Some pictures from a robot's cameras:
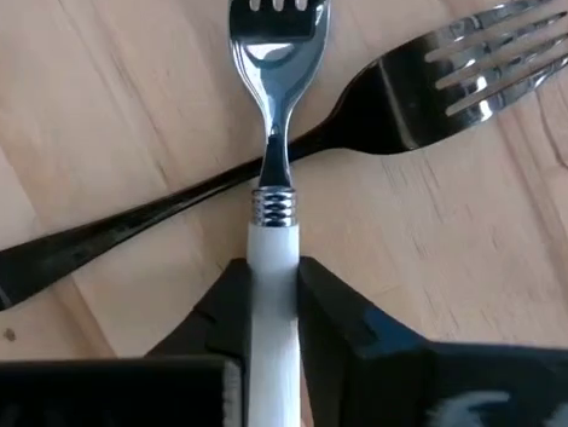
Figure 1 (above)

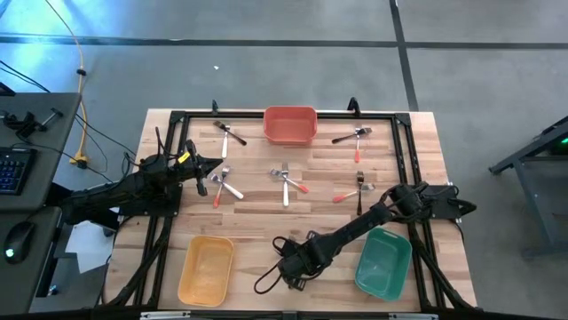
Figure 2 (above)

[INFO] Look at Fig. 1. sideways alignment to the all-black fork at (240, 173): 0.4 inches to the left
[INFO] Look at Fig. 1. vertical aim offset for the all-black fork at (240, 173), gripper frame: 1.1 inches up
